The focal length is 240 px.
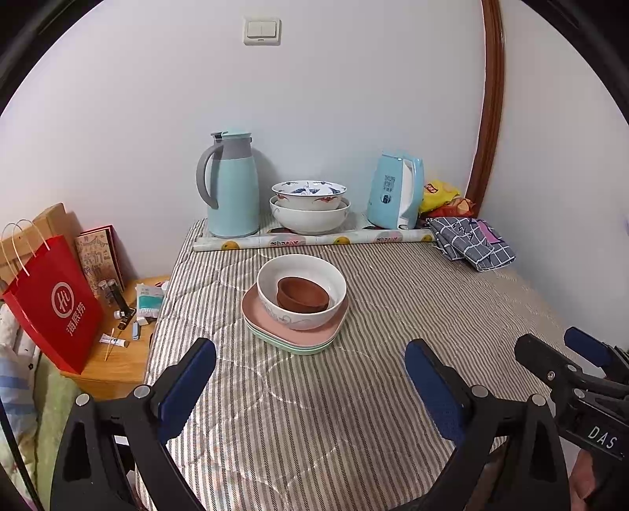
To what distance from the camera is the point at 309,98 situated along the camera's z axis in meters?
0.498

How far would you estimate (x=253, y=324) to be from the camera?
29.6cm

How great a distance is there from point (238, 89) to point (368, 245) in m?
0.505

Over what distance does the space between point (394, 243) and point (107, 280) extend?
33.28 inches

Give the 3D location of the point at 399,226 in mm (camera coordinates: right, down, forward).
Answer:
(230, -121, 591)

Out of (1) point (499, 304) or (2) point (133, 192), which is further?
(2) point (133, 192)

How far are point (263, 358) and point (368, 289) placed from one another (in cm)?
22.7

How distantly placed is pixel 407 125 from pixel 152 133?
2.344ft

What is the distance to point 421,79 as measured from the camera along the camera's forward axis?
0.495 m

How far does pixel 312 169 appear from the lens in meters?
0.615

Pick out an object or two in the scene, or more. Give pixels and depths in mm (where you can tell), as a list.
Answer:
- larger white bowl (311, 218): 494 mm
- mint thermos jug (232, 185): 467 mm
- patterned bowl (309, 193)
- pink plate (260, 322): 308 mm
- folded checked cloth (472, 240): 559 mm
- blue kettle (397, 193): 555 mm

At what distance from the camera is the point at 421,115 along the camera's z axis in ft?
1.870

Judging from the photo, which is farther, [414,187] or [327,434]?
[414,187]

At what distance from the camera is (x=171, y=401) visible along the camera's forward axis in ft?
0.211

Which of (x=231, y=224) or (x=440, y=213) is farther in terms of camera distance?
(x=440, y=213)

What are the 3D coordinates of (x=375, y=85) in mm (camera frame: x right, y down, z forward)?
(179, -517, 498)

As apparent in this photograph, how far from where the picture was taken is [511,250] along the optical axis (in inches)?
21.12

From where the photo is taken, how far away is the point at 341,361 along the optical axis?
0.310 metres
